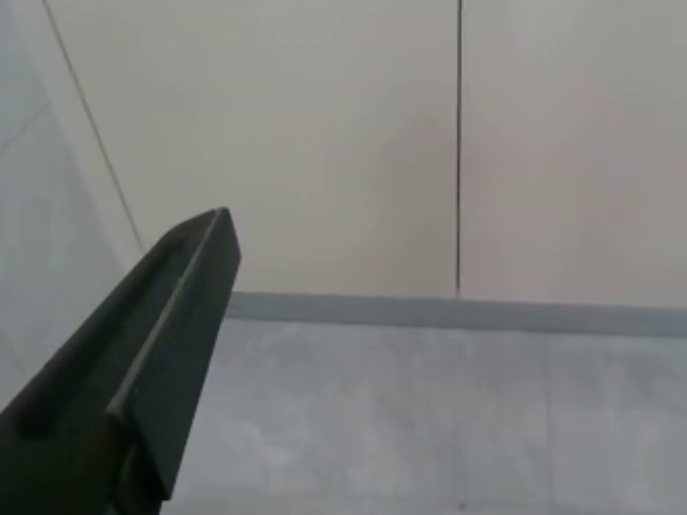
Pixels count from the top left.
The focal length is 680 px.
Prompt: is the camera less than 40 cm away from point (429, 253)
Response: No.

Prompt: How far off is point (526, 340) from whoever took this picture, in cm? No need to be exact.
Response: 95 cm.

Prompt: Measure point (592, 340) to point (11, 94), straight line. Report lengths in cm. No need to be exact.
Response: 77 cm.

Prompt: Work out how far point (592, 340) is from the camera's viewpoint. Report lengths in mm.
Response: 938 mm.

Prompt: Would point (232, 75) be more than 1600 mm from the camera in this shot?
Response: No.

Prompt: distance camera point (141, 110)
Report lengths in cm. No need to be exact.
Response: 75 cm.

